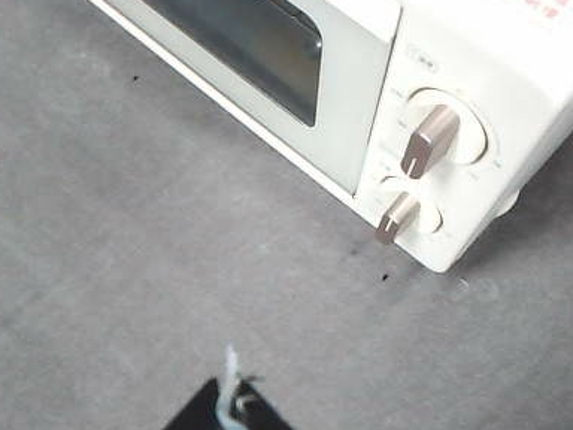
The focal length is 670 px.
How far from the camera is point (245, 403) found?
11.2 centimetres

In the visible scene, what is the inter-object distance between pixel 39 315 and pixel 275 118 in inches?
7.23

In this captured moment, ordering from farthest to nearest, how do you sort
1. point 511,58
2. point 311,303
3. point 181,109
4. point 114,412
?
point 181,109 → point 311,303 → point 114,412 → point 511,58

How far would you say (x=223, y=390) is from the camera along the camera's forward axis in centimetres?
11.9

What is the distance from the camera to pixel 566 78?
231 mm

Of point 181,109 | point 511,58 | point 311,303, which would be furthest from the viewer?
point 181,109

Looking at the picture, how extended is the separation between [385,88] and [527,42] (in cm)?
6.8

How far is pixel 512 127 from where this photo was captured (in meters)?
0.255

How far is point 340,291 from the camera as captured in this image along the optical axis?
40.6 cm

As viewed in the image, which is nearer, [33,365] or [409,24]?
[409,24]

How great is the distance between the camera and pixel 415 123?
0.290 meters

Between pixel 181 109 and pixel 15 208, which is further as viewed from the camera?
pixel 181 109

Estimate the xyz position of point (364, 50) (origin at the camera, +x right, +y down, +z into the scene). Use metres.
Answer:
(0.031, -0.066, 0.283)

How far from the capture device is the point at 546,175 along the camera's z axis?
1.440 ft

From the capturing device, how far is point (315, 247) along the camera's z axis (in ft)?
1.367

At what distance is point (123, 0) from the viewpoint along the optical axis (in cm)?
43.2

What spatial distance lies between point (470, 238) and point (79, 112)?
265 millimetres

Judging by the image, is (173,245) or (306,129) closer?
(306,129)

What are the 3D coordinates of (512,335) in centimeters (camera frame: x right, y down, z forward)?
(13.0, 7.0, 39.8)

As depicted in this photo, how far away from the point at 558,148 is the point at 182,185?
239 mm

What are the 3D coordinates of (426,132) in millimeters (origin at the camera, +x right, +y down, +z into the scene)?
(53, -31, 265)

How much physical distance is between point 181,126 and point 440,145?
0.220 metres

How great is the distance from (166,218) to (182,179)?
0.094ft
